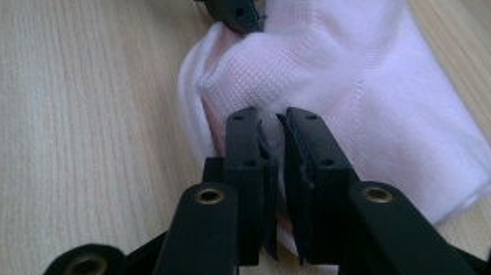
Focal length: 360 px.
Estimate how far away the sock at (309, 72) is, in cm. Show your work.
Actual span ≈ 7.6 cm
Edges: (196, 44), (468, 112)
Span in pixels = sqrt((468 - 196)^2 + (112 - 44)^2) = 280 px
Depth = focal length * actual span / span in pixels = 360 * 7.6 / 280 = 9.8 cm
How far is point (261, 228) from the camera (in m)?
0.073
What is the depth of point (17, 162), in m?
0.108
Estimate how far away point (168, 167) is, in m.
0.114
